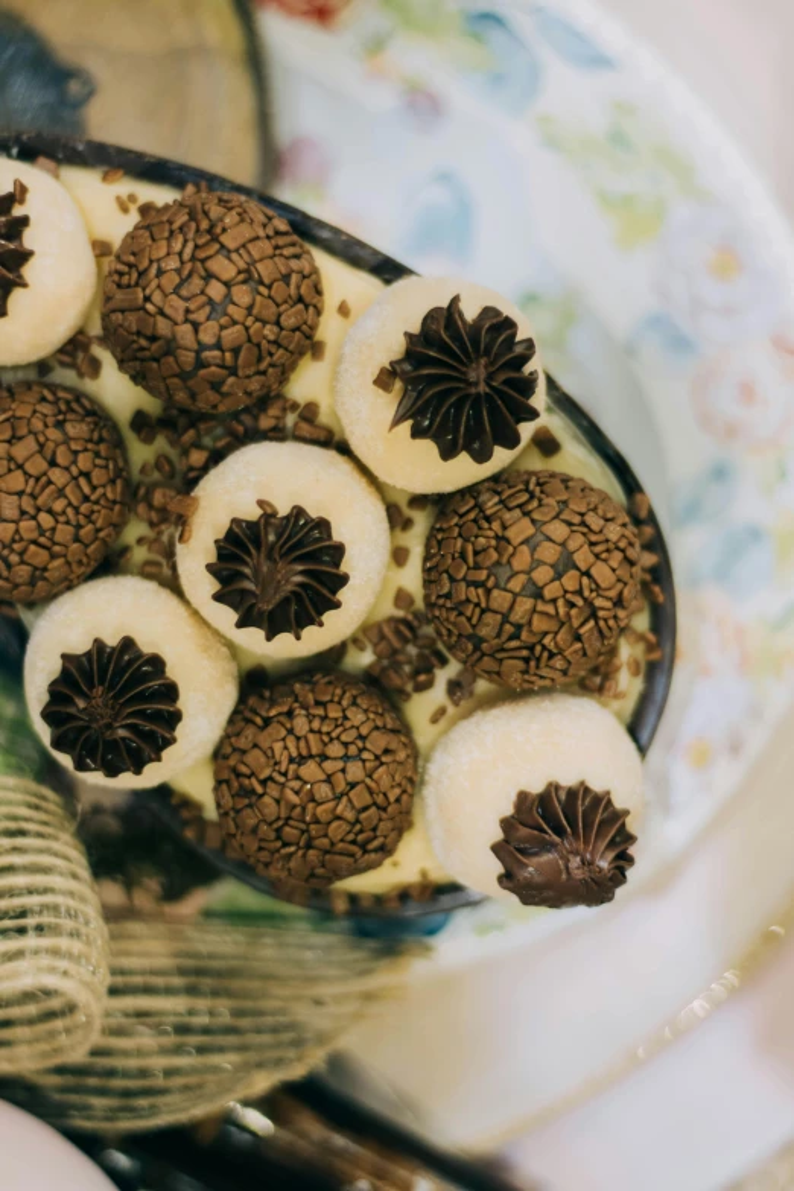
The width of the chocolate truffle with sprinkles at <210, 301> is 0.03 m.
The depth of the chocolate truffle with sprinkles at <210, 301> is 0.16 m.
